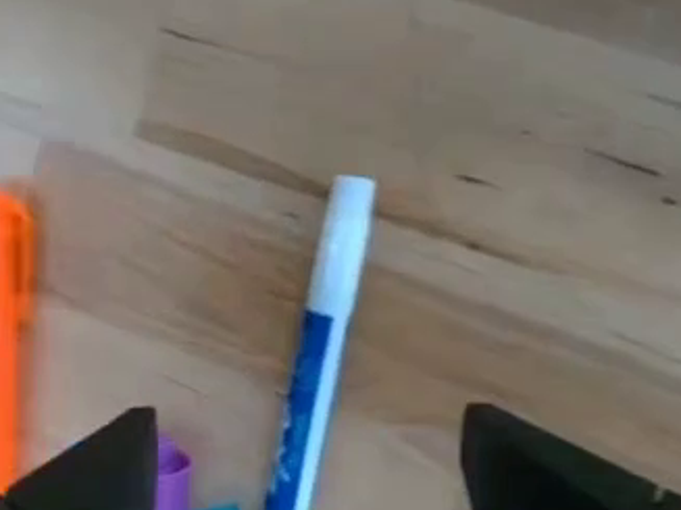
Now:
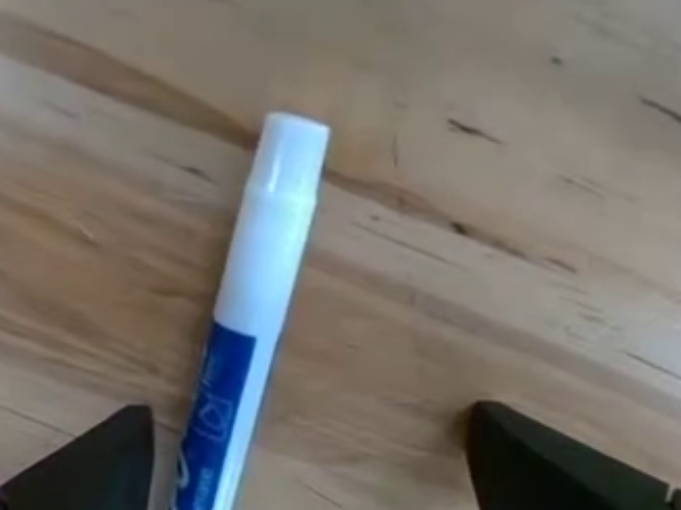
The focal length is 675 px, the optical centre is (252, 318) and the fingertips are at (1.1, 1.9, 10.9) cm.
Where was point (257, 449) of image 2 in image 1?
[339, 405]
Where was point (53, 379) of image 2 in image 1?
[200, 358]
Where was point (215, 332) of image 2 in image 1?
[307, 317]
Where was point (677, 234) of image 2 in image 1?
[638, 243]
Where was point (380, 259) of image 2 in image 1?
[418, 268]
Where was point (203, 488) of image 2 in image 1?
[299, 428]
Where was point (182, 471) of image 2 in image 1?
[285, 416]
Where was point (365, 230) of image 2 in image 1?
[407, 249]
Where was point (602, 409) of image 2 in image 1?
[598, 378]
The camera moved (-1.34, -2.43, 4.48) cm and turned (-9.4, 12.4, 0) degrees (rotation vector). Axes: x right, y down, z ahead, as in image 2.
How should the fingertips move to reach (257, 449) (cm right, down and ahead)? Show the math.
Same point in image 1: (339, 405)
Lens distortion: small
Corrected for the turn = (339, 405) rotated by (9.4, -12.4, 0) degrees = (192, 293)
Disparity in y = 293 - 449 = -156 px
Pixels from centre = 293 - 318 = -25 px
Depth = (focal length * move down - pixels from centre * move ahead) / disparity = (675 * (-2.43) - (-25) * 4.48) / (-156) = (-1640.25 - (-112)) / (-156) = -1528.25 / (-156) = 9.8 cm
Right of the camera = (x - centre x) * depth / focal length = (257 - 252) * 9.8 / 675 = 0.1 cm
Down from the camera = (y - centre y) * depth / focal length = (449 - 318) * 9.8 / 675 = 1.9 cm
Offset = (right, down, depth) - fingertips = (0.1, 1.9, 9.8) - (1.1, 1.9, 10.9) = (-1.0, 0.0, -1.1) cm
Between the fingers? yes
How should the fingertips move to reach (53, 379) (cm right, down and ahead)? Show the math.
Same point in image 1: (200, 358)
Lens distortion: small
Corrected for the turn = (200, 358) rotated by (9.4, -12.4, 0) degrees = (47, 246)
Disparity in y = 246 - 379 = -133 px
Pixels from centre = 246 - 318 = -72 px
Depth = (focal length * move down - pixels from centre * move ahead) / disparity = (675 * (-2.43) - (-72) * 4.48) / (-133) = (-1640.25 - (-322.56)) / (-133) = -1317.69 / (-133) = 9.9 cm
Right of the camera = (x - centre x) * depth / focal length = (53 - 252) * 9.9 / 675 = -2.9 cm
Down from the camera = (y - centre y) * depth / focal length = (379 - 318) * 9.9 / 675 = 0.9 cm
Offset = (right, down, depth) - fingertips = (-2.9, 0.9, 9.9) - (1.1, 1.9, 10.9) = (-4.0, -1.0, -1.0) cm
Between the fingers? maybe
